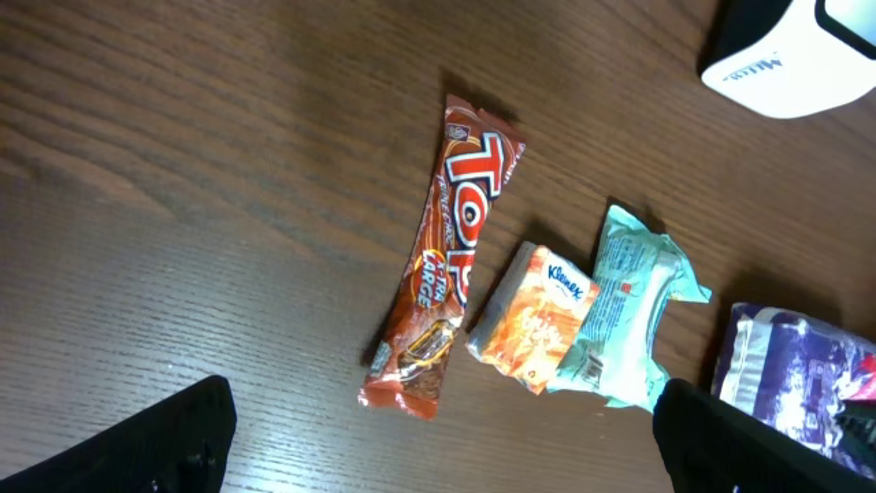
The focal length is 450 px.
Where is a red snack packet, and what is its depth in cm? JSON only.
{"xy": [482, 149], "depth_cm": 22.6}
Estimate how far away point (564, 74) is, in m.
0.268
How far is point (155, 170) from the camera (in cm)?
21.3
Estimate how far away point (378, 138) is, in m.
0.242
